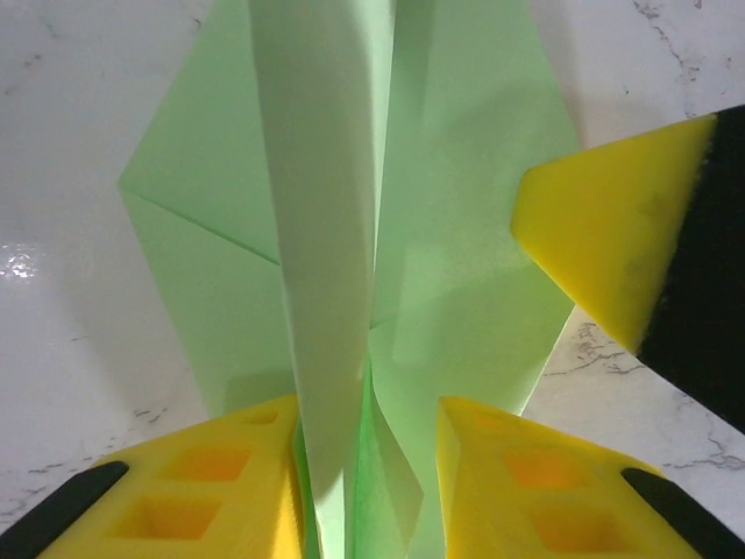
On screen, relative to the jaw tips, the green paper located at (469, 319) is higher.
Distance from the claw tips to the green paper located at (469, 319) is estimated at 31 mm.
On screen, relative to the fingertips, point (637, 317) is higher.
